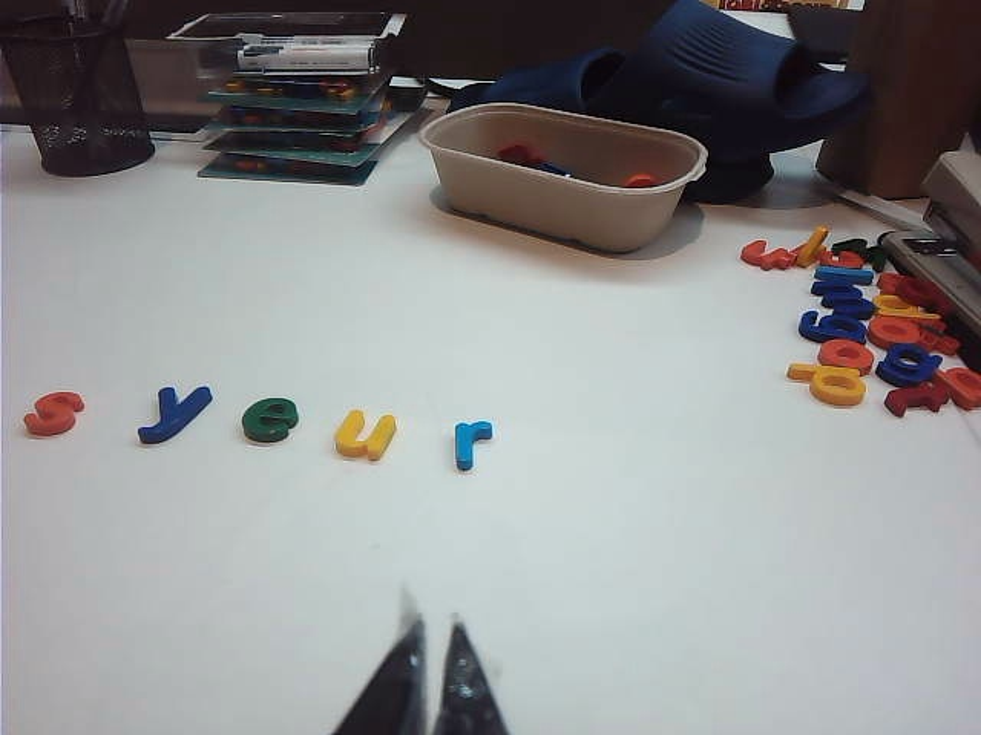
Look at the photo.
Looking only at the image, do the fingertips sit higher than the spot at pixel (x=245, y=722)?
yes
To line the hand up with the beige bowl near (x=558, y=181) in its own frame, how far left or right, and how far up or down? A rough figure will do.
right: 4 centimeters; down: 4 centimeters
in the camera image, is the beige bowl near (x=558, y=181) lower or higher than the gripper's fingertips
higher
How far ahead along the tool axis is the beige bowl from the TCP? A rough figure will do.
~35 centimeters
